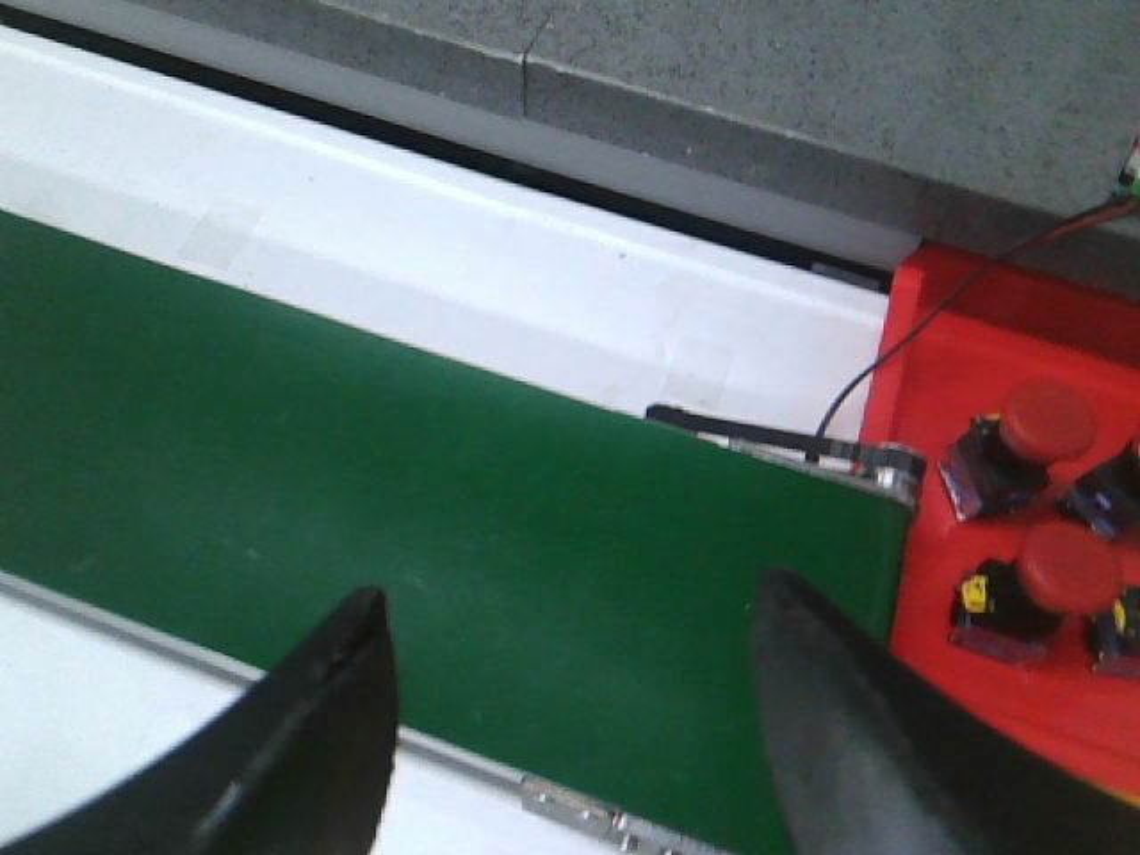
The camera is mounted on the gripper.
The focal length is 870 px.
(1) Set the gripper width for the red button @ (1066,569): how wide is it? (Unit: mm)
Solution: ~37 millimetres
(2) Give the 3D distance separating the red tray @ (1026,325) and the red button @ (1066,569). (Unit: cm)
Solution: ~18.5 centimetres
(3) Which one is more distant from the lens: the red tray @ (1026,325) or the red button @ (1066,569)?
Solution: the red tray
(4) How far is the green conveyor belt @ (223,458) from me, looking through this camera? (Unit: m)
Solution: ~0.353 metres
